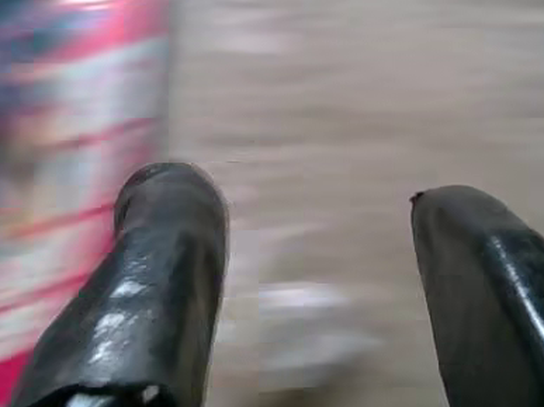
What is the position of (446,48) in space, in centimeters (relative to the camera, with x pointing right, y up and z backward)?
(7.0, 6.3, -22.1)

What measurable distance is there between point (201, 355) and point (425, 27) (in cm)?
19.9

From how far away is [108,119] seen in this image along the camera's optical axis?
208 millimetres

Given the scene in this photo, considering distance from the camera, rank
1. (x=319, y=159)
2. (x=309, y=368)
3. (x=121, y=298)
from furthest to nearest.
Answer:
(x=319, y=159)
(x=309, y=368)
(x=121, y=298)

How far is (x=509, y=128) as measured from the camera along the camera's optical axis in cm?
20.1

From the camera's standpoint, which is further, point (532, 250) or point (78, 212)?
point (78, 212)

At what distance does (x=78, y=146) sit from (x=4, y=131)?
28 mm

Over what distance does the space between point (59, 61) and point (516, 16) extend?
7.29 inches

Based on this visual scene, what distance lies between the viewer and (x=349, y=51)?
0.224 m

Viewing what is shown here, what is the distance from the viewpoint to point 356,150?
203 mm

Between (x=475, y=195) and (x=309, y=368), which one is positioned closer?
(x=475, y=195)

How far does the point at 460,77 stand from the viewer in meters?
0.213

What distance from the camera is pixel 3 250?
0.187 metres

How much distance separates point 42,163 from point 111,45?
0.183 ft

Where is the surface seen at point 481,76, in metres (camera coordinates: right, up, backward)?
(0.082, 0.050, -0.213)

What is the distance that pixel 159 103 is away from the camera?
0.218 metres

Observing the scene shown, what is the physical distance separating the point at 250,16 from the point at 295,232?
0.336 ft

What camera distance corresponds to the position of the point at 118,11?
0.755 feet

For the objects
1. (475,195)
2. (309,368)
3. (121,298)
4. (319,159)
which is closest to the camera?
(121,298)

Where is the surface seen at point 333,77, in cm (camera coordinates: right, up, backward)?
(2.5, 5.0, -21.9)

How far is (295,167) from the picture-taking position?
0.202 meters

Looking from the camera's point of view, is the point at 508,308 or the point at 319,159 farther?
the point at 319,159

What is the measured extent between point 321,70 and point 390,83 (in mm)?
28
